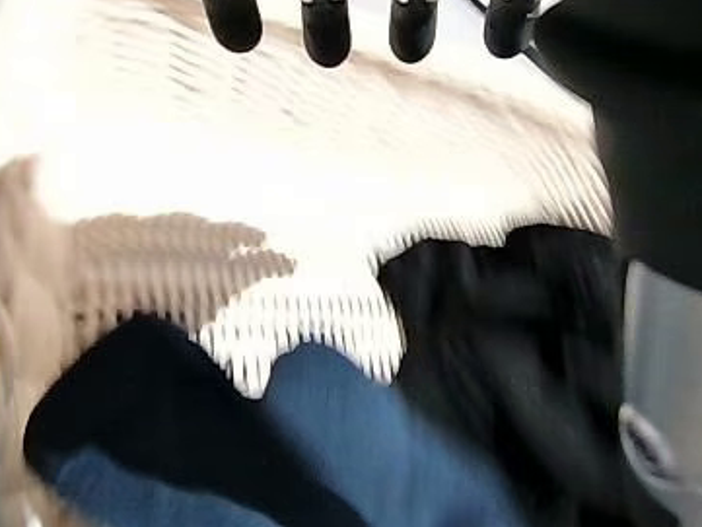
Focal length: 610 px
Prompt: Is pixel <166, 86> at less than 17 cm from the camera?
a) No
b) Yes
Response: a

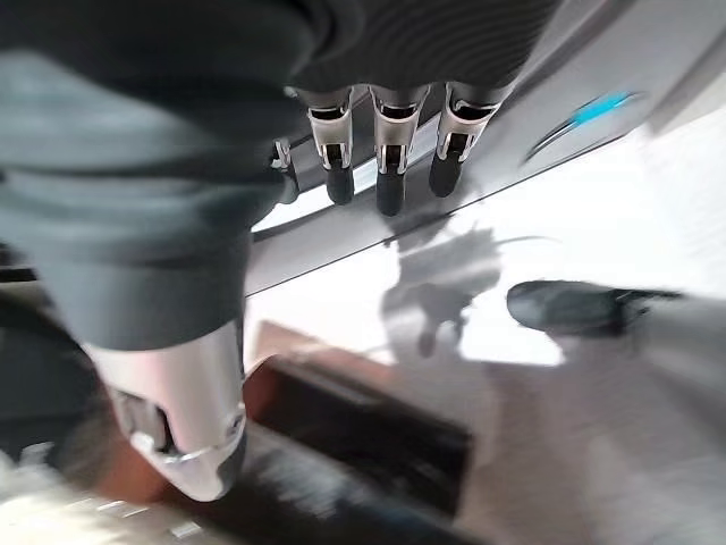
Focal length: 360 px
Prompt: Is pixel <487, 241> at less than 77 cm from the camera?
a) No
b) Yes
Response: b

